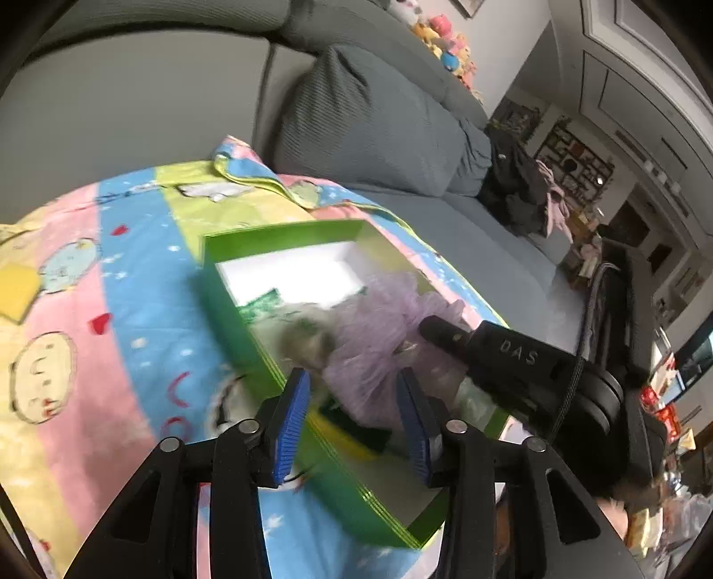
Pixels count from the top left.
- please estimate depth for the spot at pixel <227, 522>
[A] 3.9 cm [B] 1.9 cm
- A
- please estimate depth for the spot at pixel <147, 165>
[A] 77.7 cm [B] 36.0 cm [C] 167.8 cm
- B
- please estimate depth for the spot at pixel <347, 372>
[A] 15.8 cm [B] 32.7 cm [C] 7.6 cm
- A
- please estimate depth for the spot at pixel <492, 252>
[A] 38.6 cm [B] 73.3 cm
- B
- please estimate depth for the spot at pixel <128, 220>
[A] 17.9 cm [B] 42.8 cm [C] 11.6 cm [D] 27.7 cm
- D
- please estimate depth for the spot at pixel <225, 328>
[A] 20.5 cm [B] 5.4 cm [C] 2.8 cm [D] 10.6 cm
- A
